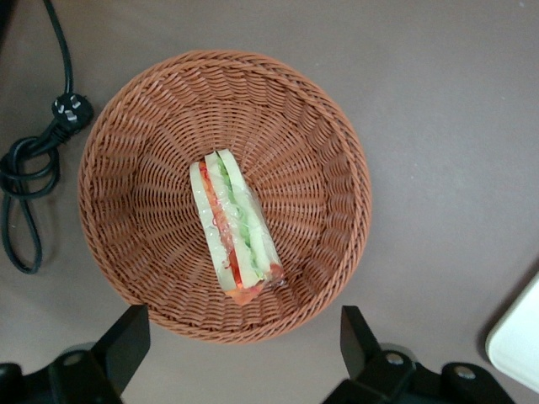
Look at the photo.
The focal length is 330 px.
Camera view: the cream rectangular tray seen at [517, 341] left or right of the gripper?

Right.

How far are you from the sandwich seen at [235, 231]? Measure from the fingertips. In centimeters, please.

11.8 cm.

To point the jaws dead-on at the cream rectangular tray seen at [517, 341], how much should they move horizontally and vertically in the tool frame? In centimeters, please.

Right: 29.7 cm and down: 13.7 cm.

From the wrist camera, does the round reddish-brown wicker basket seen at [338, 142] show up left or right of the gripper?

Right.

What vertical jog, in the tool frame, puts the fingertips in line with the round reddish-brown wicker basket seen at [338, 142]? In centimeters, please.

Up: 8.7 cm.

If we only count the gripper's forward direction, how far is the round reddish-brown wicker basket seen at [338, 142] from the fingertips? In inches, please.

6.1 in.

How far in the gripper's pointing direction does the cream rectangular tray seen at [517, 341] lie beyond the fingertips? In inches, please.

7.5 in.

